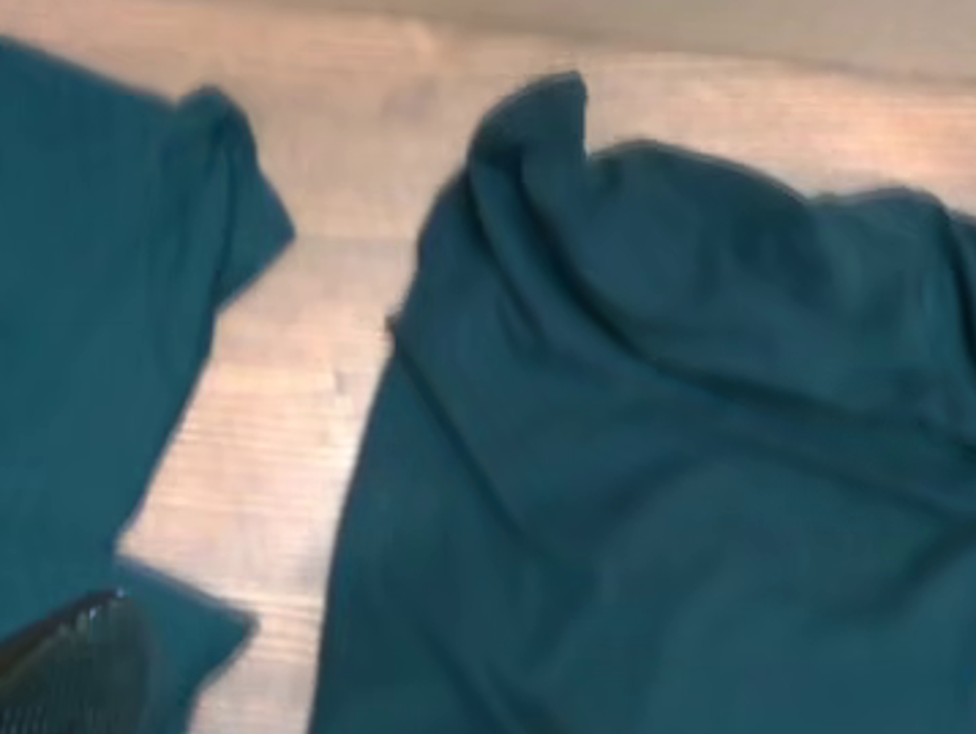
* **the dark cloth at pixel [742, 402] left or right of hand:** right
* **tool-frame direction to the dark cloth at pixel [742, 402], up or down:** down
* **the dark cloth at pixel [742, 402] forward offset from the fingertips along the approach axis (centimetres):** 37.9
